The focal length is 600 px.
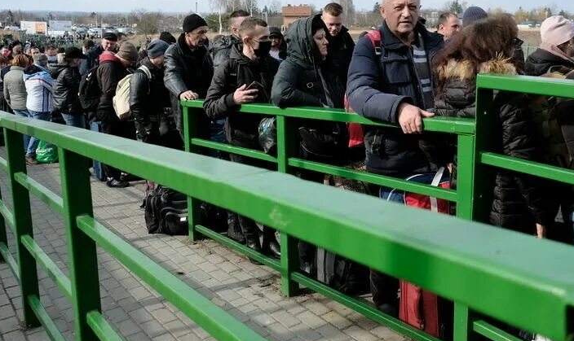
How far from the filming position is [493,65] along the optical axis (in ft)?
9.09

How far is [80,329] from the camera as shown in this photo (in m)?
2.25

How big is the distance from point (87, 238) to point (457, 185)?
1.54 metres

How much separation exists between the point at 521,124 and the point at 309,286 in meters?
1.73

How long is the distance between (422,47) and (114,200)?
4.61m

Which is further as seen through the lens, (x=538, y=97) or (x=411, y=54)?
(x=411, y=54)

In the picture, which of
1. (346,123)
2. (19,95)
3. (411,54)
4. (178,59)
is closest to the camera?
(411,54)

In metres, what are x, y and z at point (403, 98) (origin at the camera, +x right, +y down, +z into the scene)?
(0.57, -0.35, 2.92)

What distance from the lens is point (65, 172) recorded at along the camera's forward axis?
2.26 metres

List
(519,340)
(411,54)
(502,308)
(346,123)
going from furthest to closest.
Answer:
(346,123) > (411,54) > (519,340) > (502,308)

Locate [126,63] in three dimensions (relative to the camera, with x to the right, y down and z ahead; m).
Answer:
(-2.03, -1.36, 7.78)

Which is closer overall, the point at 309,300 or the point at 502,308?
the point at 502,308

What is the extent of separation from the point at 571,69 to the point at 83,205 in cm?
229

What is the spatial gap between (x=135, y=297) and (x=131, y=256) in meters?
2.65

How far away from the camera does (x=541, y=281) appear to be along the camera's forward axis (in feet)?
2.01

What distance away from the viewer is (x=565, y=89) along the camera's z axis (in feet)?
6.67

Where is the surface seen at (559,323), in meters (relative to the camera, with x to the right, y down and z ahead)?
(0.27, 0.15, 0.59)

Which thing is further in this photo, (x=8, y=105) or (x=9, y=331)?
(x=8, y=105)

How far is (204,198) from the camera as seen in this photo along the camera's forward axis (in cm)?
120

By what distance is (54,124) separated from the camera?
253 centimetres

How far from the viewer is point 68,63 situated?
9225 millimetres

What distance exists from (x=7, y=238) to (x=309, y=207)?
4.95m

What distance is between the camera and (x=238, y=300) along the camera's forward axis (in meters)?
4.05
